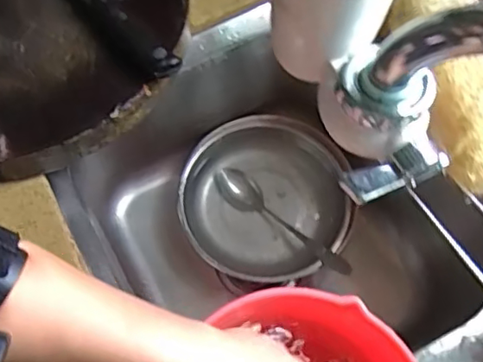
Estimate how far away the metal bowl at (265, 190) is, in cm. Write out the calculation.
Endpoints: (177, 205), (354, 205)
Physical span: about 21.6 cm
Span in pixels = 354 - 177 = 177 px
Focal length: about 580 px
Depth = focal length * physical span / span in pixels = 580 * 21.6 / 177 = 70.8 cm
